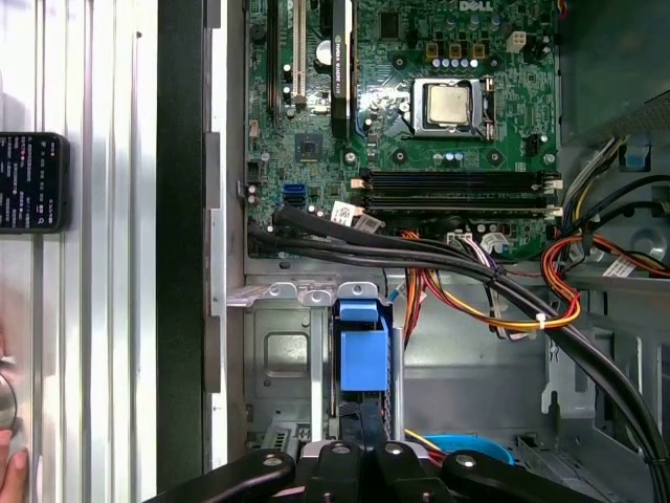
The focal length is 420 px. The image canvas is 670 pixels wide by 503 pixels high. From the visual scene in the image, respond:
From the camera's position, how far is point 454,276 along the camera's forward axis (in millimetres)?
340

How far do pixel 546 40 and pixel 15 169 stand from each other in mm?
429

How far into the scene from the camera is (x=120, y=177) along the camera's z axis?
1.111 ft

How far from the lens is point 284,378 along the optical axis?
333 mm

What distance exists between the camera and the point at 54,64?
1.111 feet

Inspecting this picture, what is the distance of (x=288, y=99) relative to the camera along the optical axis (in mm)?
322

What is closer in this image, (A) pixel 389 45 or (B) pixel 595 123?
(B) pixel 595 123

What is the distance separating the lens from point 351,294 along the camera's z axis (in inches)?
7.10

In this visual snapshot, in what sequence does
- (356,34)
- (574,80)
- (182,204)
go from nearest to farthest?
1. (182,204)
2. (356,34)
3. (574,80)

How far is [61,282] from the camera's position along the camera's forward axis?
33.7 centimetres

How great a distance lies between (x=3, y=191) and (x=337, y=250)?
277 mm

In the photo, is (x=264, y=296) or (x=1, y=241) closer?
(x=264, y=296)

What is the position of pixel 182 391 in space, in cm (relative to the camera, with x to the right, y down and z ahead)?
(-6.1, 5.3, 16.4)

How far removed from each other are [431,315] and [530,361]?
0.296ft

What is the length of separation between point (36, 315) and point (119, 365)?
80 mm

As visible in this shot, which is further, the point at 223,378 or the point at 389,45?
the point at 389,45

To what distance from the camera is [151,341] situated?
1.108ft

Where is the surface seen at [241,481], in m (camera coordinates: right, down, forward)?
(-0.021, 0.051, 0.093)

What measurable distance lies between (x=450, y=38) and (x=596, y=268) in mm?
210

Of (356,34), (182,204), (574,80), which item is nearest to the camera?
(182,204)

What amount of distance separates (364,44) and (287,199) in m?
0.14

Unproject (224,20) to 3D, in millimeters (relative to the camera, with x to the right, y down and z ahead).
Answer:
(-47, -100, 174)

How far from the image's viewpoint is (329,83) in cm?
32.2
